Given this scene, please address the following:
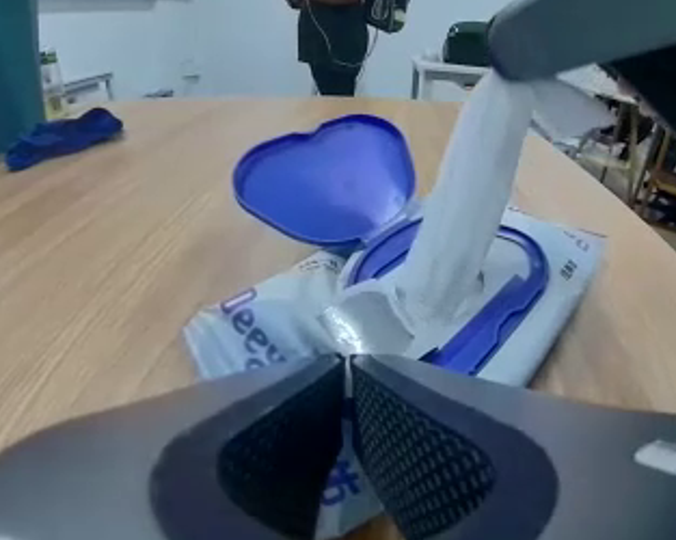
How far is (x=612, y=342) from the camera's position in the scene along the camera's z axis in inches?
5.36

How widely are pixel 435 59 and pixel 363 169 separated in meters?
1.908

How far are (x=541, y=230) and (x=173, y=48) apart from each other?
436.6cm

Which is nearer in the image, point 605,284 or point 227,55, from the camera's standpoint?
point 605,284

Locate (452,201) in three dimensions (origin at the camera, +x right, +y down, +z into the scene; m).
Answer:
(0.042, -0.024, 0.114)

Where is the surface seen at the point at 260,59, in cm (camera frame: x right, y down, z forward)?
(-97.6, -251.9, 335.0)

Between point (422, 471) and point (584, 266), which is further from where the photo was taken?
point (584, 266)

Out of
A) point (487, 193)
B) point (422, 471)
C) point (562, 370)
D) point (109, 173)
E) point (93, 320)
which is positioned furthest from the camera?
point (109, 173)

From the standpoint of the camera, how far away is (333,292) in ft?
0.432

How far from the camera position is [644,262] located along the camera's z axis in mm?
179

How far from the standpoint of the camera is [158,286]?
6.90 inches

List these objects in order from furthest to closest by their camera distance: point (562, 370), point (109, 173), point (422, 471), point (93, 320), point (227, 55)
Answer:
point (227, 55) > point (109, 173) > point (93, 320) > point (562, 370) > point (422, 471)

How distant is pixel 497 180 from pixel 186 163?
32.3 centimetres

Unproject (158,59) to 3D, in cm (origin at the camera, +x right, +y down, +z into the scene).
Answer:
(-204.7, -225.0, 285.9)

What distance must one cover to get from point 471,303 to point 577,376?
61 millimetres

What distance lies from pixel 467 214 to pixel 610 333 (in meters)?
0.110

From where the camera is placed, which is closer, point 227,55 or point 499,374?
point 499,374

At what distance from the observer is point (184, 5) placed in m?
2.933

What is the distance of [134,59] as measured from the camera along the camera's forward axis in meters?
2.548

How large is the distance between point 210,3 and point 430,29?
8.944ft

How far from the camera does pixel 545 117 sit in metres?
0.101

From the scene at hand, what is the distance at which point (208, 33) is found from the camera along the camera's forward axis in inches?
126.56

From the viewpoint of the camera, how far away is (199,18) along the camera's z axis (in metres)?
3.105
